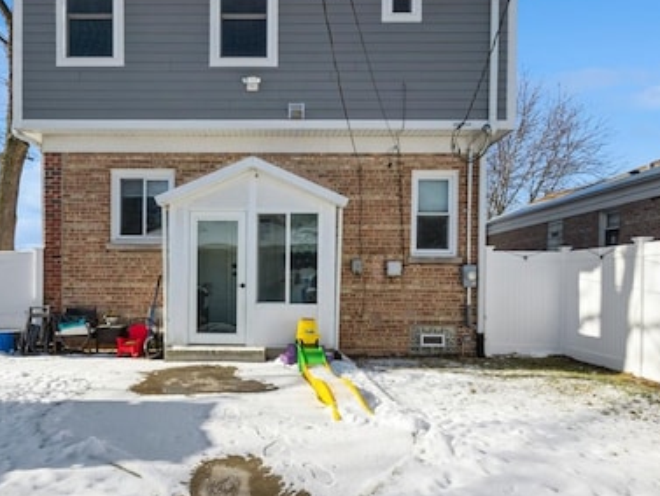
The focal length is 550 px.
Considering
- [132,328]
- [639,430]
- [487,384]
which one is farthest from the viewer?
[132,328]

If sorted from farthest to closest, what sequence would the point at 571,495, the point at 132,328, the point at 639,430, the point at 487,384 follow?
1. the point at 132,328
2. the point at 487,384
3. the point at 639,430
4. the point at 571,495

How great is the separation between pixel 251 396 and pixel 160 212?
16.3ft

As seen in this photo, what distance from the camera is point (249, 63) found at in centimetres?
1000

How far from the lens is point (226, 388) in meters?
6.85

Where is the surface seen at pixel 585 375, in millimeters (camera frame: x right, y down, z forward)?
(3868, 1986, 8795)

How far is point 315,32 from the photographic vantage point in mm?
10153

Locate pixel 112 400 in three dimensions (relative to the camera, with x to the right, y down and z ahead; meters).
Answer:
(-2.53, 1.77, 6.01)

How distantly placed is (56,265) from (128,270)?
1.38 meters

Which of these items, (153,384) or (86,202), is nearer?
(153,384)

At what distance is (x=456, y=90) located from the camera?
10.3 m

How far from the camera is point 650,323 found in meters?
8.71

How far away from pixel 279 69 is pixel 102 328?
567cm

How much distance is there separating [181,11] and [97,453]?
8227mm

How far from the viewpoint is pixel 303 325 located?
9.02 metres

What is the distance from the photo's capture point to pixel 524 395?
23.5 feet

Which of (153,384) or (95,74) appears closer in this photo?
(153,384)

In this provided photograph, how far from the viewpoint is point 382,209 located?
1034 cm

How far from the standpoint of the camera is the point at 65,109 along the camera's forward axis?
31.5 ft

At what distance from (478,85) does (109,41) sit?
262 inches

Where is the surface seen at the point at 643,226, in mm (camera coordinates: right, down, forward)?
(7333, -441, 14052)

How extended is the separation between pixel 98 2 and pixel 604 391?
10321 millimetres
